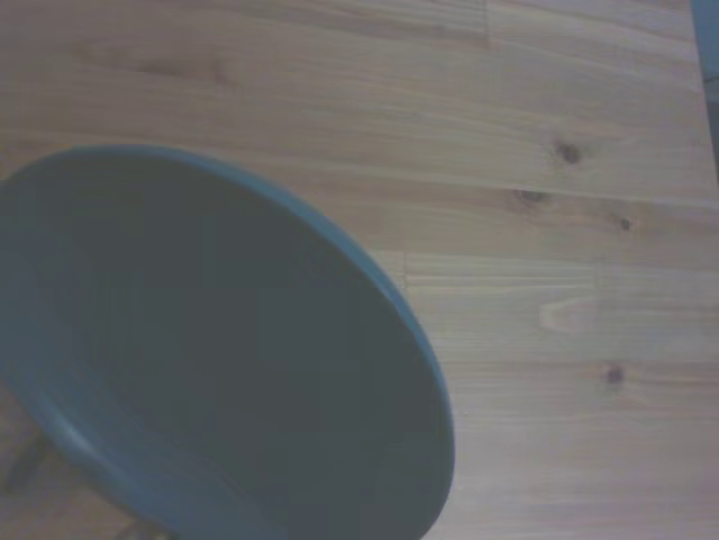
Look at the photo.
- the surface at (473, 89) → the surface at (537, 376) length (inches): 7.4
- distance from camera to the surface at (473, 89) (inches): 17.8
- range to the surface at (201, 153) (inches): 15.1
- sensor-to-surface at (504, 255) distance (inches): 17.0
